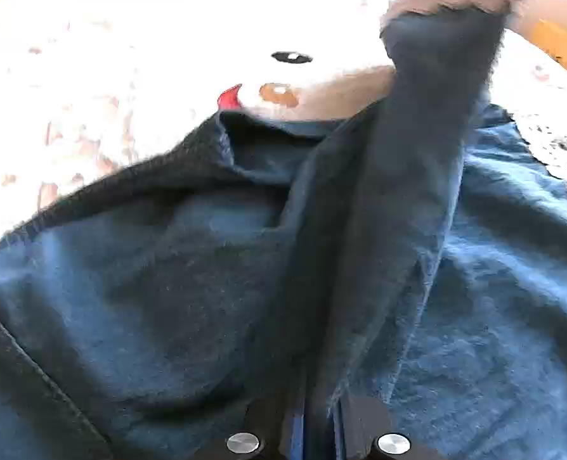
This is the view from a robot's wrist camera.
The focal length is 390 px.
<question>Looking at this photo, is the spot at x=75, y=80 farther from the camera than the spot at x=126, y=277? Return a boolean.</question>
<answer>True</answer>
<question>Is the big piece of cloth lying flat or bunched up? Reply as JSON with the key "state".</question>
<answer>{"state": "bunched up"}</answer>
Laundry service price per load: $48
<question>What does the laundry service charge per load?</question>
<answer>$48</answer>
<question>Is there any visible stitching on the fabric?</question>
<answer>Yes, a line of stitching runs along the cloth.</answer>
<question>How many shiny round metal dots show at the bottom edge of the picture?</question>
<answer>Two</answer>
<question>Are the camera and pixel x=234, y=265 less than 2.1 inches apart? Return a boolean.</question>
<answer>False</answer>
<question>How far from the spot at x=126, y=277 is the spot at x=75, y=80? (in inches) Number only.</question>
<answer>7.5</answer>
